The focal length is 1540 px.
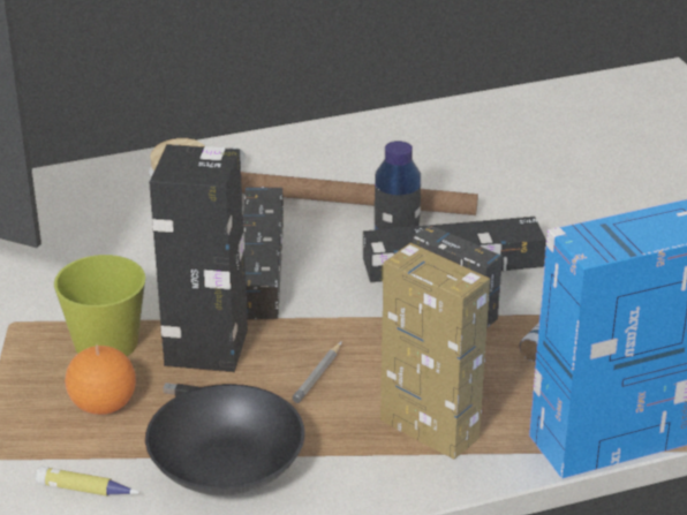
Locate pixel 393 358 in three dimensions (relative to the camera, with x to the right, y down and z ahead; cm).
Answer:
(4.5, 9.0, 137.5)

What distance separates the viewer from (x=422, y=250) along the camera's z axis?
1.340 meters

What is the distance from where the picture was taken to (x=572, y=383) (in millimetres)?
1301

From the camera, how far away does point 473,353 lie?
4.374 feet

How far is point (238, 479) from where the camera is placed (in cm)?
135.5

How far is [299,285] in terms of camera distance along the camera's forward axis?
160.9 centimetres

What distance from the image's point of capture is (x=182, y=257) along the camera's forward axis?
4.647ft

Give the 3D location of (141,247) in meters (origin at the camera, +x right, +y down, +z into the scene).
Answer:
(-0.220, -0.011, 1.668)

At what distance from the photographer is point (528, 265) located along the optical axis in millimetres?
1630

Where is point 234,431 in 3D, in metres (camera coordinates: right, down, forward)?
(-0.100, 0.159, 1.406)

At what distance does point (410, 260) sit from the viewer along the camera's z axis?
1327 mm

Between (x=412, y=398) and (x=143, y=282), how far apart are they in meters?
0.289

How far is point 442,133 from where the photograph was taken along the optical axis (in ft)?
6.147

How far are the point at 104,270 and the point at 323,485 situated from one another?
1.091ft
